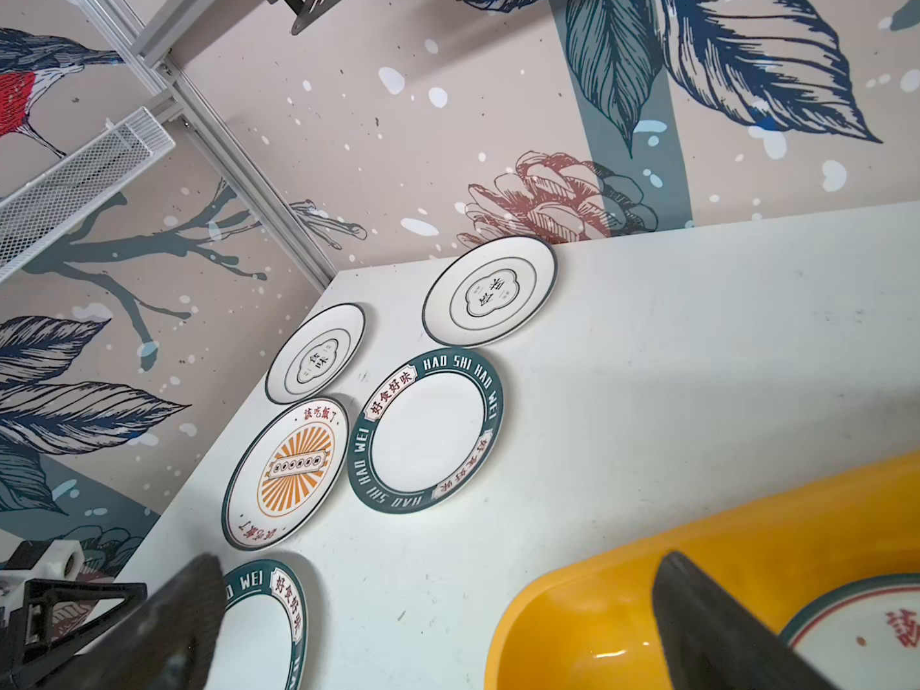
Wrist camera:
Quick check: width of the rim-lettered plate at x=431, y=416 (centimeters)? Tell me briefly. Just about 18.1 centimeters.
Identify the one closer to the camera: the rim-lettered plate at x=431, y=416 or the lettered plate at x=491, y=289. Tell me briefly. The rim-lettered plate is closer to the camera.
